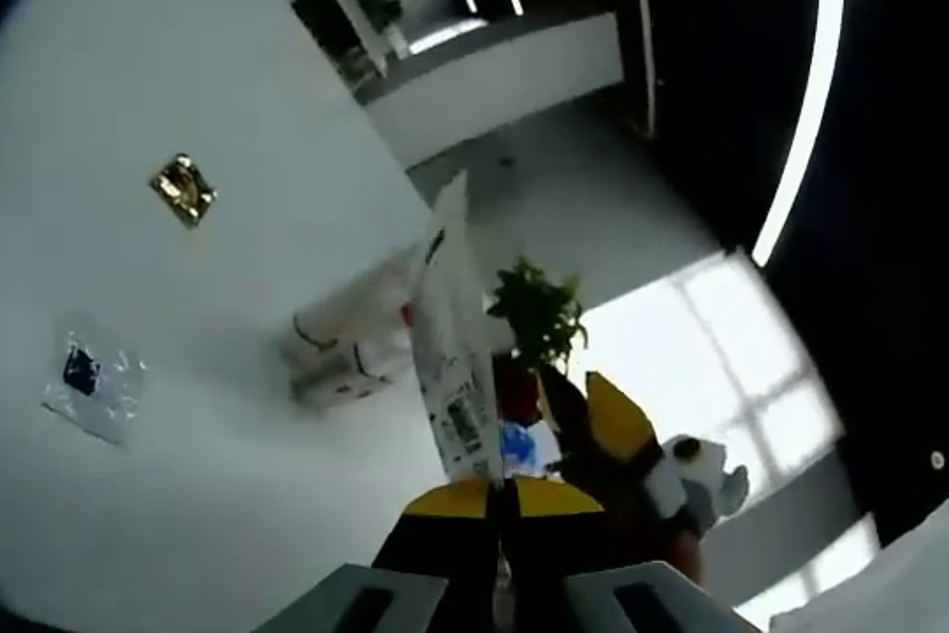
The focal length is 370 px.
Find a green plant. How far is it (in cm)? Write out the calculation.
Location: (543, 312)
Edge pixels: (515, 267), (569, 353)
Span in the image = sqrt((569 - 515)^2 + (353 - 267)^2) = 102 px
True span: about 31.3 cm
Distance from the camera = focal length * true span / span in the image = 370 * 31.3 / 102 = 113.5 cm
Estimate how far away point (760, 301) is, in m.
2.211
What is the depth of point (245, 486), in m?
0.198
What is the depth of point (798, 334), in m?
2.006
